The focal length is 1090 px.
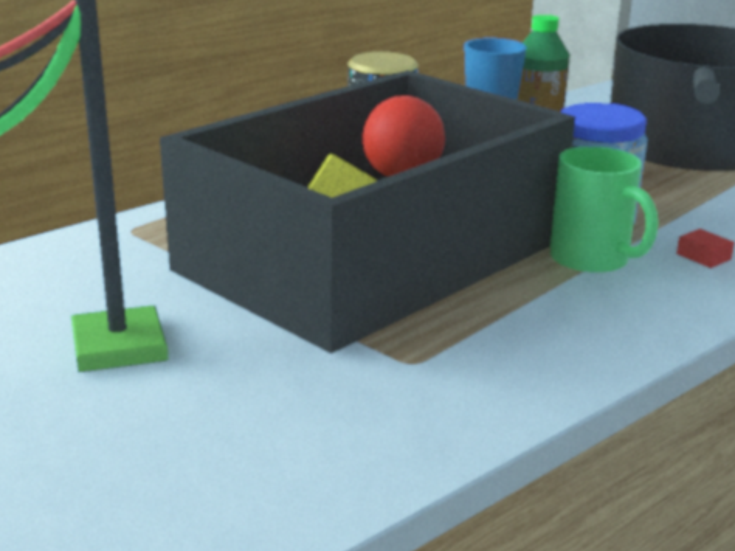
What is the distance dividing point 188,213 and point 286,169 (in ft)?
0.421

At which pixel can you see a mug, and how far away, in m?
(599, 210), 0.931 m

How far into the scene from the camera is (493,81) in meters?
1.196

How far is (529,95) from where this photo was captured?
4.122ft

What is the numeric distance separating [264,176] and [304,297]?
3.75 inches

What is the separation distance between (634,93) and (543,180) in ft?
0.989

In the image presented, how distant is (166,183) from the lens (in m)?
0.906

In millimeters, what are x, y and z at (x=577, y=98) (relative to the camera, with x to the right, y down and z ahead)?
(274, -230, 1427)

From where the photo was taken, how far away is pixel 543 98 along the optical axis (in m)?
1.254

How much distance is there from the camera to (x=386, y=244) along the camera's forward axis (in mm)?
828

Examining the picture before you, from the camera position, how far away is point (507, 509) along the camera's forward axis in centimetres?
178.3

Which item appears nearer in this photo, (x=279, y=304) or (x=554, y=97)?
(x=279, y=304)

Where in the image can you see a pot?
(690,123)

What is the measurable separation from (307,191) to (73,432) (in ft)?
0.765

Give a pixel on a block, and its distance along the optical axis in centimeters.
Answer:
(704,247), 96.7 centimeters

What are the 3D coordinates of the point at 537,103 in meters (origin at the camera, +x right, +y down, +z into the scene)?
(0.195, -0.197, 1.257)

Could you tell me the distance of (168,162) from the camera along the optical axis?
2.935 ft

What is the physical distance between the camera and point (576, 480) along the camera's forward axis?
185.8 cm
